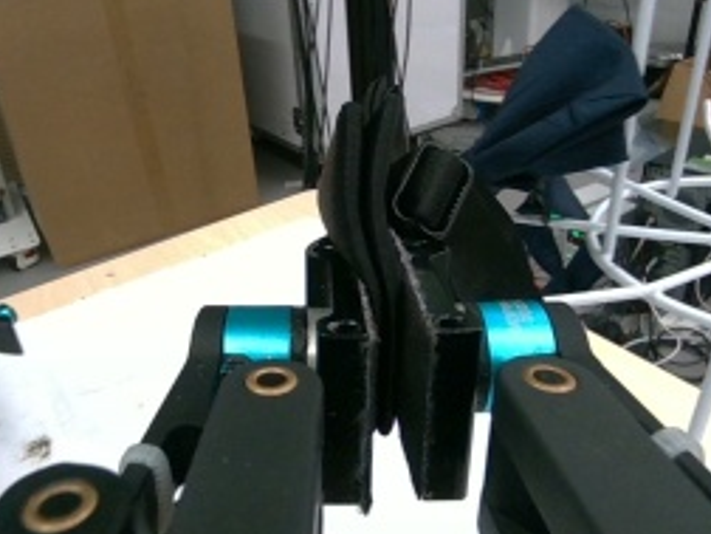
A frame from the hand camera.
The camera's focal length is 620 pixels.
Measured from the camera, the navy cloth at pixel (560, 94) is 0.18 m away.
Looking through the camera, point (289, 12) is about 2.20 m away.
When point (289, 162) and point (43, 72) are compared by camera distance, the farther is point (289, 162).
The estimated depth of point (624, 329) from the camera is 1.48 m.
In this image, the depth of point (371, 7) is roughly 1.35 m.
